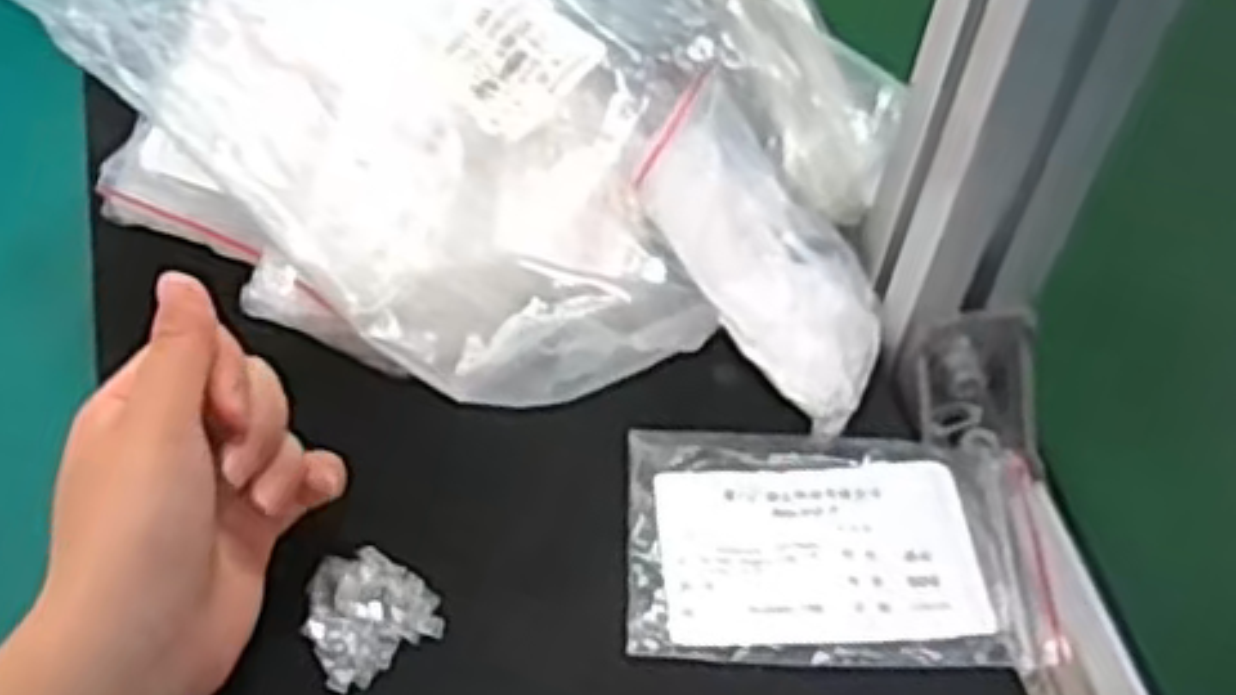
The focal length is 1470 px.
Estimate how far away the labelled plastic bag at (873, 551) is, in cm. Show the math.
Edges: (628, 545), (1046, 559)
Real span ≈ 12.4 cm
Apparent span = √((1046 − 628)² + (559 − 545)²) = 418 px
Depth = focal length × real span ÷ apparent span = 1470 × 12.4 ÷ 418 = 43.6 cm
